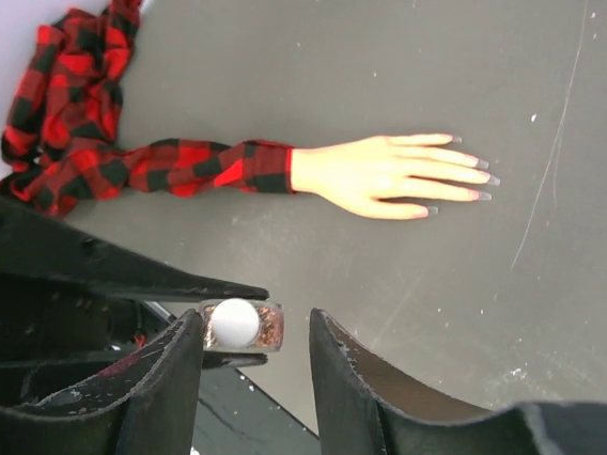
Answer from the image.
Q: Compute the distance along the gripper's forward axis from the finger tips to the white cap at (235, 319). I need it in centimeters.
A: 0.6
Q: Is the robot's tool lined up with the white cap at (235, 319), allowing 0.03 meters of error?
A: yes
